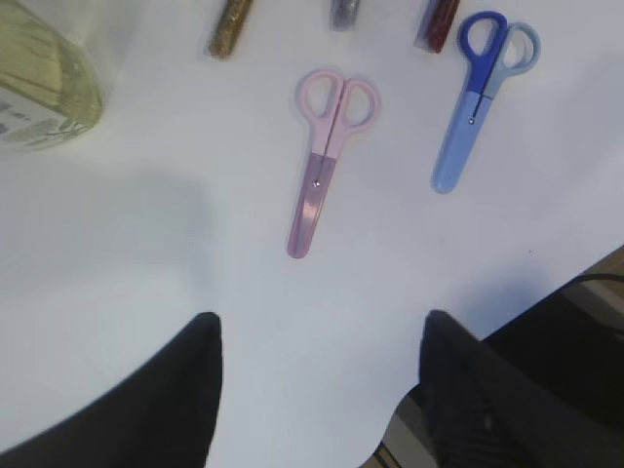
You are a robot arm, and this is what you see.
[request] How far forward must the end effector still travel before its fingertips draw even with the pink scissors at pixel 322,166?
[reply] Only counting the approach direction, the pink scissors at pixel 322,166 are forward of the fingertip plane by 19.9 centimeters.
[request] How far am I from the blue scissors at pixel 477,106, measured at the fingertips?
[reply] From the end effector fingertips to the blue scissors at pixel 477,106 it is 24.5 centimeters.
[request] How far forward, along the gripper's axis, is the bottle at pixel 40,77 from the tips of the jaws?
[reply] The forward distance from the fingertips along the approach axis to the bottle at pixel 40,77 is 12.3 centimeters.
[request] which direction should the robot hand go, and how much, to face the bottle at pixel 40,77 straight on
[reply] Getting the TCP in line with the bottle at pixel 40,77 takes 12.5 centimeters left and 5.4 centimeters up.
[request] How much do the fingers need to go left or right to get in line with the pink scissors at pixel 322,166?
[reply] With respect to the gripper tips, the lateral displacement of the pink scissors at pixel 322,166 is 0.3 centimeters right.
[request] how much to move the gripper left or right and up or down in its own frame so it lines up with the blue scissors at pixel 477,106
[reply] The sideways and vertical offset from the gripper's axis to the blue scissors at pixel 477,106 is 10.4 centimeters right and 2.8 centimeters up.
